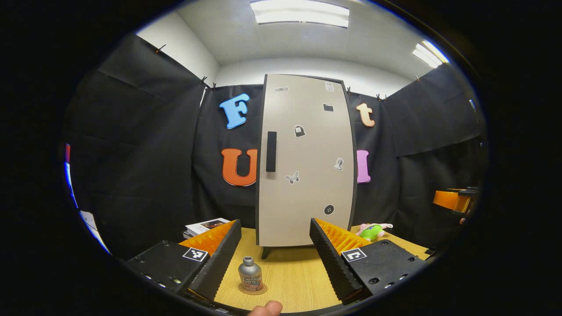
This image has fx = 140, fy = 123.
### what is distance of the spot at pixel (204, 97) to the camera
101.2 cm

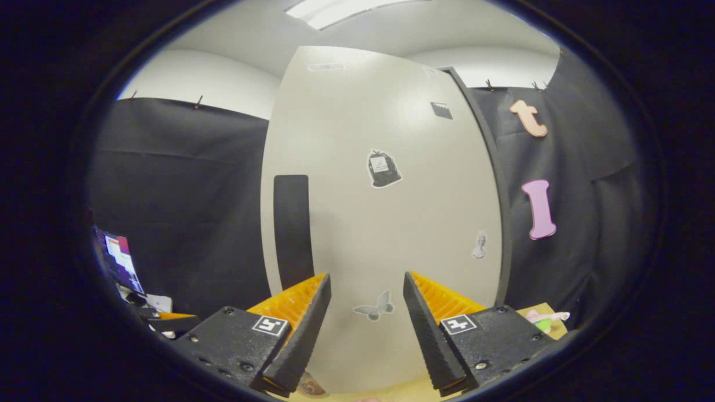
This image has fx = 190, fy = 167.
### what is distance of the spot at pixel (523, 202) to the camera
60.2 cm

